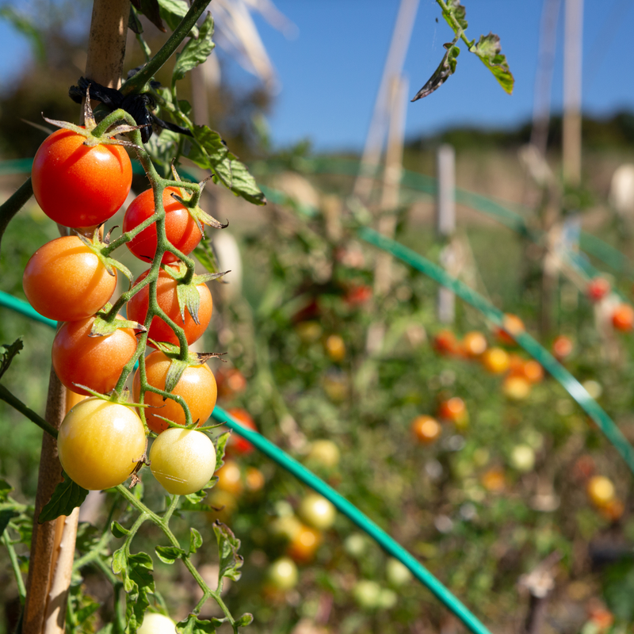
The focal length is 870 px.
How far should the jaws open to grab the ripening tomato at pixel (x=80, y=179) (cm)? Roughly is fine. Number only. 3
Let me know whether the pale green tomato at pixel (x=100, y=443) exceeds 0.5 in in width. Yes.
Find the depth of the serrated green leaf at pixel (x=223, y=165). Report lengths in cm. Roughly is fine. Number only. 31
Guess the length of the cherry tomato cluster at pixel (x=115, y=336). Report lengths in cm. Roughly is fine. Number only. 11
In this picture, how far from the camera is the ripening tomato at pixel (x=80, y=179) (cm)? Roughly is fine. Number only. 26
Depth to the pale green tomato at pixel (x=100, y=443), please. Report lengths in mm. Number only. 248
